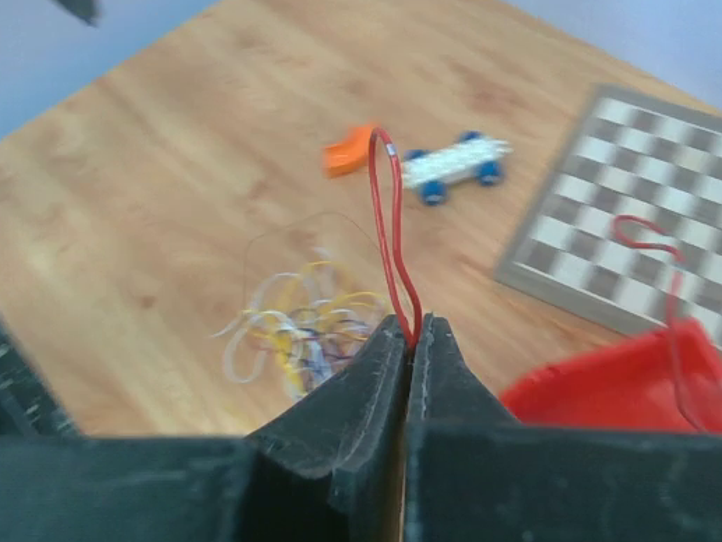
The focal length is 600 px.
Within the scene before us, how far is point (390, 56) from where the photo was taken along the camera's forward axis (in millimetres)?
766

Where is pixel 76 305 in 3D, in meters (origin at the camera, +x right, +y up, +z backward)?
(-0.288, -0.035, -0.650)

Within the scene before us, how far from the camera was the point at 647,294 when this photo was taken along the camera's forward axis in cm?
51.8

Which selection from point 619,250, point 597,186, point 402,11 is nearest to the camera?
point 619,250

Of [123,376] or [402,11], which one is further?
[402,11]

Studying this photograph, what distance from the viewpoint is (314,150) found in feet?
2.31

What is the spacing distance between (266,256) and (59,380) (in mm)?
226

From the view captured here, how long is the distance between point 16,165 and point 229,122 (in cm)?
26.3

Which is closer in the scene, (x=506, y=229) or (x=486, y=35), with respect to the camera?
(x=506, y=229)

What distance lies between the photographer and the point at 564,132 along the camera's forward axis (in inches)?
25.87

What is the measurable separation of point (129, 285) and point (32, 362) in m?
0.11

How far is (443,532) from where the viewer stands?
0.100ft

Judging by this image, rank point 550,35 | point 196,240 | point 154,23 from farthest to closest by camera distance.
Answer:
1. point 154,23
2. point 550,35
3. point 196,240

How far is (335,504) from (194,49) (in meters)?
0.87

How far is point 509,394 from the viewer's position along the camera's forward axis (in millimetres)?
463

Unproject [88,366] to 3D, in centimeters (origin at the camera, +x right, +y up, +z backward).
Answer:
(-25.9, -9.2, -61.2)

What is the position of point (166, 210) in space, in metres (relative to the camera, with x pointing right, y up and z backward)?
(-0.213, 0.068, -0.696)

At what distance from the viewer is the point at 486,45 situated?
748mm

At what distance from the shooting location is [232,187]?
2.285 feet

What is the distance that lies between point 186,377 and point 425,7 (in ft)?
1.86

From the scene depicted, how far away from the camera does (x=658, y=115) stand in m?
0.62

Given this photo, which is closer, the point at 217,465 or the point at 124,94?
the point at 217,465

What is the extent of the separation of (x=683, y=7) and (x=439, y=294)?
0.40m
